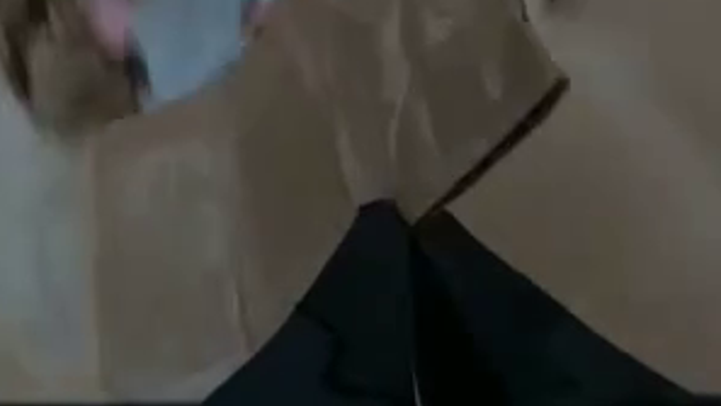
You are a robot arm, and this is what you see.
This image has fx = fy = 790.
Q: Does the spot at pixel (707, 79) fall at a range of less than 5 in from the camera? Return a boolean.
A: false
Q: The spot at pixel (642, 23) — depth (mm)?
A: about 184 mm
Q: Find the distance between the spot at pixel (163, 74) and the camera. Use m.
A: about 0.223 m
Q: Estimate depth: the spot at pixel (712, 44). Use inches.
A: about 7.0 in
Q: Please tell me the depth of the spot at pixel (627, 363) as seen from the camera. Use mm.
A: about 68 mm
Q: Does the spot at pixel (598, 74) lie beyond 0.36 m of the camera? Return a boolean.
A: false
